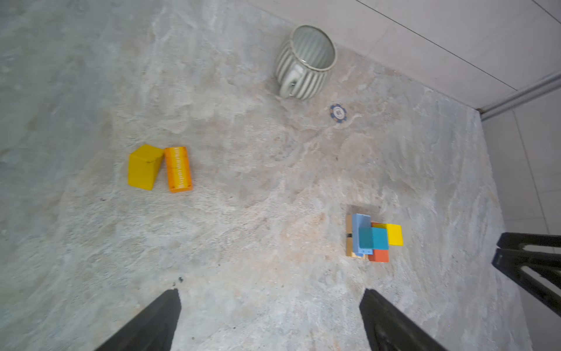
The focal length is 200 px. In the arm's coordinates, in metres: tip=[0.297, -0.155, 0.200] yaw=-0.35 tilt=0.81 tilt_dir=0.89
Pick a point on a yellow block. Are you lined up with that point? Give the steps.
Yellow block: pixel (145, 160)
Where the gripper would land if it went straight down: (223, 267)
Gap right in the picture ≈ -0.108 m
Gap up in the picture ≈ 0.123 m
Picture right, in the arm's axes = (cos(yaw), sin(yaw)) = (cos(-0.35), sin(-0.35)) = (0.939, -0.343)
Picture up, in the arm's axes = (-sin(yaw), cos(yaw)) = (0.343, 0.939)
Move = gap right × picture right + gap up × picture up = -0.108 × (0.939, -0.343) + 0.123 × (0.343, 0.939) = (-0.059, 0.153) m
New position = tip + move = (0.297, -0.155) + (-0.059, 0.153) = (0.238, -0.002) m
Distance to move = √((-0.059)² + 0.153²) = 0.164 m
Lined up (within 0.02 m)? 0.164 ≥ 0.02, so no
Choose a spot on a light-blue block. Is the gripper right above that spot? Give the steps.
Light-blue block: pixel (359, 220)
Where the gripper would land if it went straight down: (223, 267)
Gap right in the picture ≈ 0.216 m
Gap up in the picture ≈ 0.065 m
Picture right, in the arm's axes = (cos(yaw), sin(yaw)) = (cos(-0.35), sin(-0.35)) = (0.939, -0.343)
Picture up, in the arm's axes = (-sin(yaw), cos(yaw)) = (0.343, 0.939)
Move = gap right × picture right + gap up × picture up = 0.216 × (0.939, -0.343) + 0.065 × (0.343, 0.939) = (0.225, -0.013) m
New position = tip + move = (0.297, -0.155) + (0.225, -0.013) = (0.522, -0.168) m
Distance to move = √(0.225² + (-0.013)²) = 0.225 m
Lined up (within 0.02 m)? 0.225 ≥ 0.02, so no
